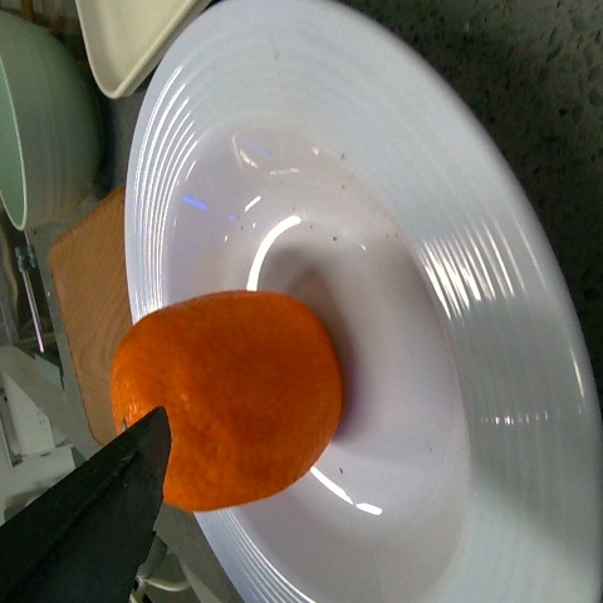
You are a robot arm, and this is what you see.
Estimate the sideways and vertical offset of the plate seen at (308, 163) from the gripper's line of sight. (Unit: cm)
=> Go 1.3cm to the left and 3.3cm up.
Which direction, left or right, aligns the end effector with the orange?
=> Left, I think.
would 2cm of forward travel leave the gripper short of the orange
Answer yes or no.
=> Yes
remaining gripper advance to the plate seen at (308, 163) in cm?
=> About 7.1cm.
